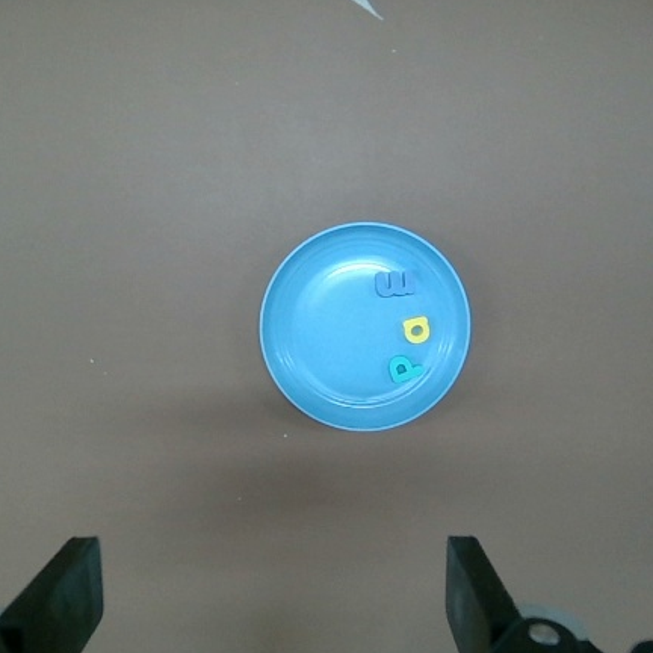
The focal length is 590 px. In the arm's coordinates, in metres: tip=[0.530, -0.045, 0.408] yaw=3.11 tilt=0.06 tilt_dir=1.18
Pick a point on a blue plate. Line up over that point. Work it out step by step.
Blue plate: at (316, 324)
Going straight down, the gripper lands at: (311, 333)
Offset right in the image ≈ 0.006 m
Offset up in the image ≈ 0.008 m
Image right, in the arm's axes = (cos(yaw), sin(yaw)) = (cos(3.11), sin(3.11)) = (-1.000, 0.032)
Image up, in the arm's axes = (-sin(yaw), cos(yaw)) = (-0.032, -1.000)
Move = offset right × image right + offset up × image up = 0.006 × (-1.000, 0.032) + 0.008 × (-0.032, -1.000) = (-0.006, -0.008) m
Goal = tip + move = (0.530, -0.045) + (-0.006, -0.008) = (0.524, -0.053) m
Distance to move = √((-0.006)² + (-0.008)²) = 0.010 m
Lined up before moving (within 0.02 m)? 0.010 < 0.02, so yes
